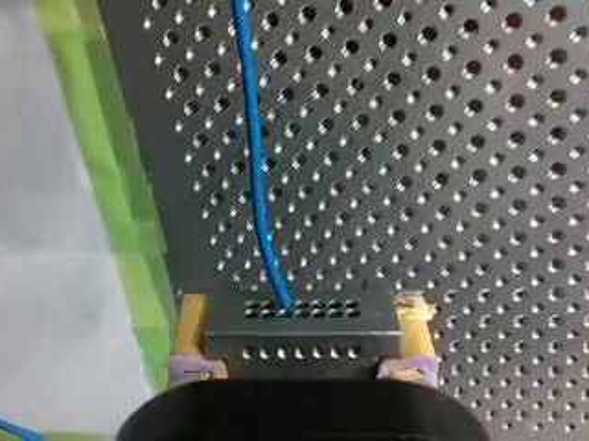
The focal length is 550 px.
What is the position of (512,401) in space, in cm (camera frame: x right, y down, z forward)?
(14.8, 12.3, 37.3)

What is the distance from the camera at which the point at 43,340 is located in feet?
1.50

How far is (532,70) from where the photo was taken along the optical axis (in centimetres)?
27.8

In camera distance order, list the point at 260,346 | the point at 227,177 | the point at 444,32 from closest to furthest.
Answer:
1. the point at 260,346
2. the point at 444,32
3. the point at 227,177

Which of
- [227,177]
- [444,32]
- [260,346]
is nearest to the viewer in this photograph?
[260,346]

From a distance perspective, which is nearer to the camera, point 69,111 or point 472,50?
point 472,50

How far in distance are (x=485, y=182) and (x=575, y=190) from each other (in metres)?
0.05

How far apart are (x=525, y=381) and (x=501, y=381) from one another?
15mm

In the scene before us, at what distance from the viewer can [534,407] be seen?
1.219ft

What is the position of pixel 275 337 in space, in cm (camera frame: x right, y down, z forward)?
(-0.3, 2.0, 9.4)

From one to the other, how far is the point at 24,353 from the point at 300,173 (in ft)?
1.00

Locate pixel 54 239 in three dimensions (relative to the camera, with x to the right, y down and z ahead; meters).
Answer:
(-0.174, 0.014, 0.403)

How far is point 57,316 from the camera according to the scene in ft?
1.45

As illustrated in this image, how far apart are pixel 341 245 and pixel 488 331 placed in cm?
10.9

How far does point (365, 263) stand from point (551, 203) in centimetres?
11.3

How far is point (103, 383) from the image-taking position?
46.5cm

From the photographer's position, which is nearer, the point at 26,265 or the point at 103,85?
the point at 103,85

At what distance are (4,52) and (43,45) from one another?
0.02m

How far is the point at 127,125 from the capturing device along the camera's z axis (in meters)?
0.35

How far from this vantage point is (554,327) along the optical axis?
34.0cm

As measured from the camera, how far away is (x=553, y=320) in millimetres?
341

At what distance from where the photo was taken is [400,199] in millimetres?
325
